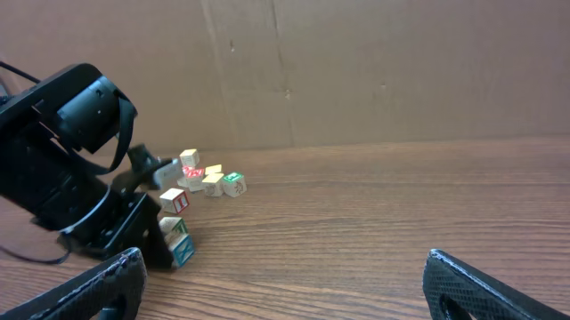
Does the block @ (234,180) stretch wider than 1.7 cm? (Y/N)
Answer: Y
Range to the block @ (234,180) in cm?
Answer: 48.9 cm
how far the block @ (234,180) from the cube @ (212,181)
Answer in cm.
Answer: 4.1 cm
